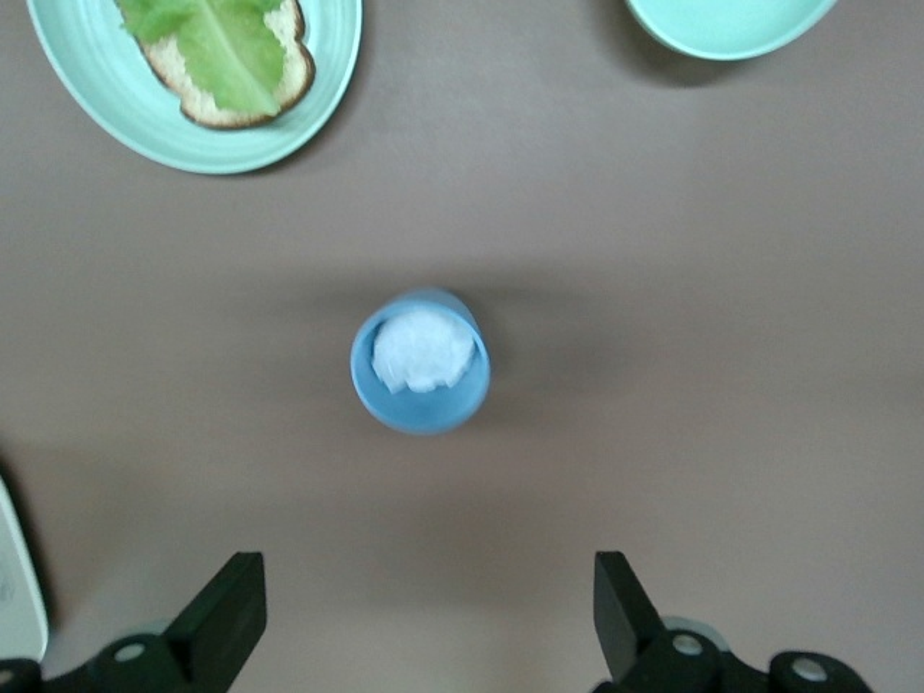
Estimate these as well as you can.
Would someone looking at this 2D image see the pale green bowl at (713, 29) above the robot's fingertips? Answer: Yes.
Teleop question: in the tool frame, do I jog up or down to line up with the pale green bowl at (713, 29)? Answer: Up.
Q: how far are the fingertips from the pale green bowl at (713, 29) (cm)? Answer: Around 35.3 centimetres.
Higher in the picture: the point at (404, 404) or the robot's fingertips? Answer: The point at (404, 404).
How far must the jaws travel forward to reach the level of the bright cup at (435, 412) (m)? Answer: Around 0.188 metres.
